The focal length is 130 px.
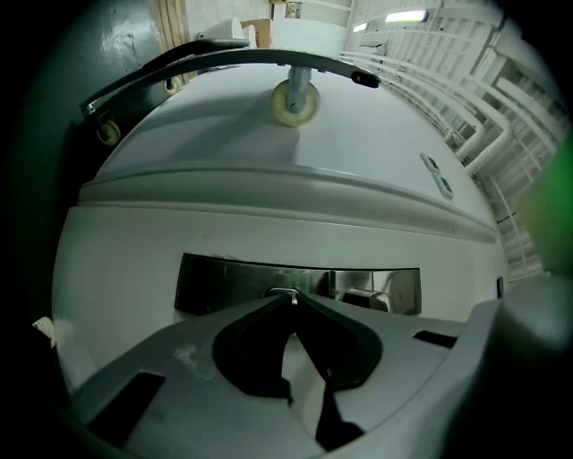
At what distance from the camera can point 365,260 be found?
0.16 metres

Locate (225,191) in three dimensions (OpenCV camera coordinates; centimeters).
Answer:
(-10.0, -5.9, 19.9)

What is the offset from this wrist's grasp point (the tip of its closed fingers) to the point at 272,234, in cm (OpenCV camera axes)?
(-2.7, -4.6, 5.2)

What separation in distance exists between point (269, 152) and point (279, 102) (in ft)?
0.46

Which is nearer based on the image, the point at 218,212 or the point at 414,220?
the point at 218,212

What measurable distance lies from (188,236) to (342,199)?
23.3cm

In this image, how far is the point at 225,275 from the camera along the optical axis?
13.1 centimetres

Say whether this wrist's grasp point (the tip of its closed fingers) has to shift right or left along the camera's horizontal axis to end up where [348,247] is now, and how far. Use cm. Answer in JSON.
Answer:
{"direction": "right", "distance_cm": 6.8}

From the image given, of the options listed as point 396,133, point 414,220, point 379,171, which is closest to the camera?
point 414,220

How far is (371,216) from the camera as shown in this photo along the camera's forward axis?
0.20 m

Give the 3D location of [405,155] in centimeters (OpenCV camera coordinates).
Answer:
(38.8, -24.4, 33.6)

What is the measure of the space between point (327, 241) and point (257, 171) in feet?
0.53

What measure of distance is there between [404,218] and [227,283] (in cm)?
29.7

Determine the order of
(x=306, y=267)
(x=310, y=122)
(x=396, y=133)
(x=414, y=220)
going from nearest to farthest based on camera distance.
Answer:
(x=306, y=267)
(x=414, y=220)
(x=310, y=122)
(x=396, y=133)

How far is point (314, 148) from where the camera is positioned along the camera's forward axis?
28.8 cm

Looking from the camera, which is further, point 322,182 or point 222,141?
point 222,141

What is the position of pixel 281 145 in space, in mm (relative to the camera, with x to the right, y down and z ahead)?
(-16, -191, 283)

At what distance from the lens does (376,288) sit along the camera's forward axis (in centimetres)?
13.6

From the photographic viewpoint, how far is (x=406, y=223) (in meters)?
0.20

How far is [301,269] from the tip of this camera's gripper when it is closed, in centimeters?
3.1

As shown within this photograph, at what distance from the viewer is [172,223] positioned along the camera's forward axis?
0.530 ft

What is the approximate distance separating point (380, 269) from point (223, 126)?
0.48 meters

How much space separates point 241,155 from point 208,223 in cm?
18.0

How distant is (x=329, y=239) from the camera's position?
16.4 centimetres

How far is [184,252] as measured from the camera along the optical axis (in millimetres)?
146

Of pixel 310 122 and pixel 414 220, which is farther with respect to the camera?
pixel 310 122

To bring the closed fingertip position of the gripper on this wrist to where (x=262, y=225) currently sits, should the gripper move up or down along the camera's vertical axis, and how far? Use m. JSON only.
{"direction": "up", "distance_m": 0.057}
